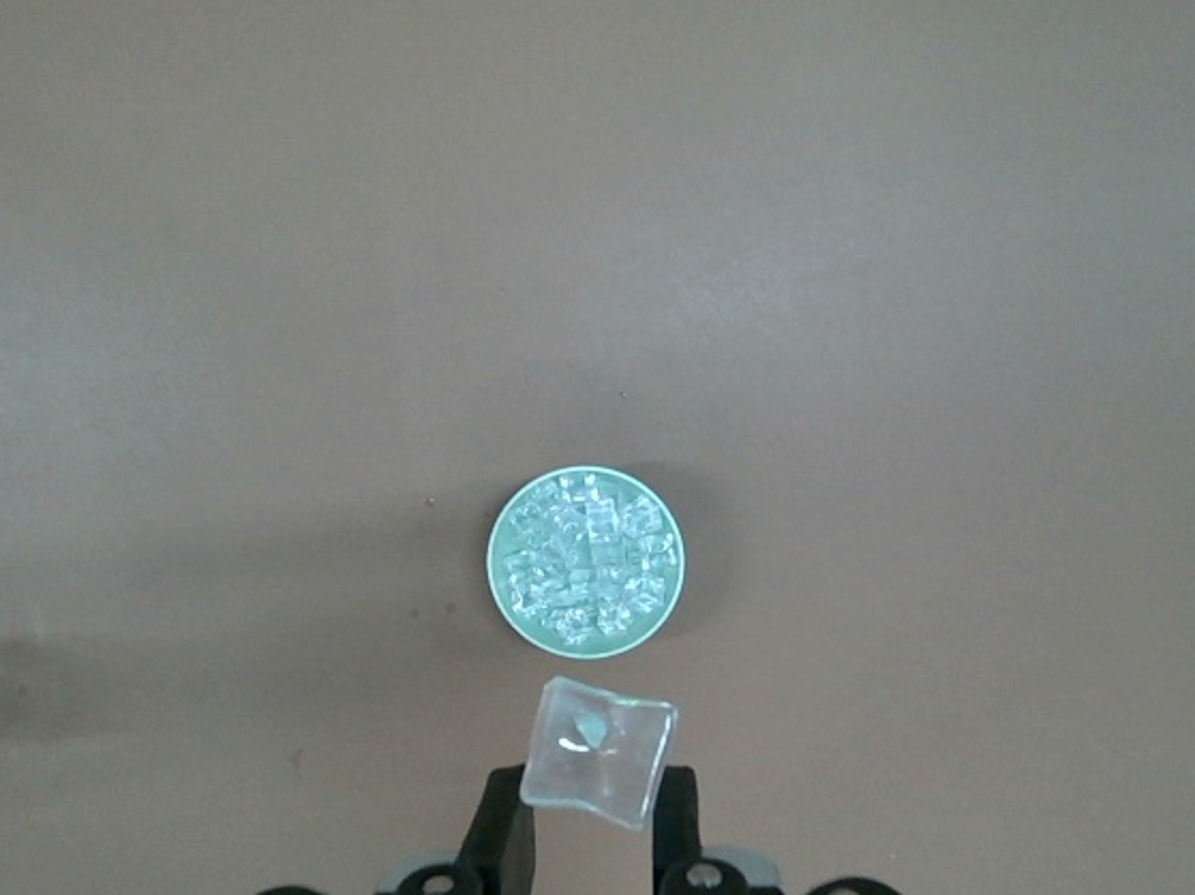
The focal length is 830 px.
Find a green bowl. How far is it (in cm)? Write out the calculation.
Location: (585, 544)
Edge pixels: (517, 493), (654, 631)
Apparent size = √((654 - 517)² + (631 - 493)²) = 194 px
Physical size ≈ 13.5 cm
Distance from the camera = focal length · physical size / apparent size = 830 · 13.5 / 194 = 57.8 cm
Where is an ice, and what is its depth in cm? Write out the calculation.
Location: (600, 741)
Edge pixels: (531, 737), (662, 768)
Apparent size = √((662 - 531)² + (768 - 737)²) = 135 px
Physical size ≈ 2.7 cm
Distance from the camera = focal length · physical size / apparent size = 830 · 2.7 / 135 = 16.6 cm
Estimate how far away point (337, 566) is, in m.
0.618
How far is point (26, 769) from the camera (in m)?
0.638
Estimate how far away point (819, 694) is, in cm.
64.1
